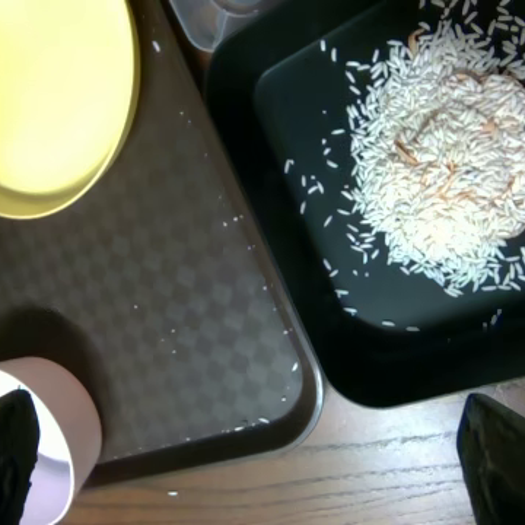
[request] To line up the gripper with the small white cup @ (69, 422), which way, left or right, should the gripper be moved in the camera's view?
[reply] left
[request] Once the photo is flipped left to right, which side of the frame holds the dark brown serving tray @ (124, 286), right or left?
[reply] right
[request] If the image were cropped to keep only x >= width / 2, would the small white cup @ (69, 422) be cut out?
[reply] yes
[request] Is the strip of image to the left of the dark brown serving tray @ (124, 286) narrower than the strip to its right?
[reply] yes
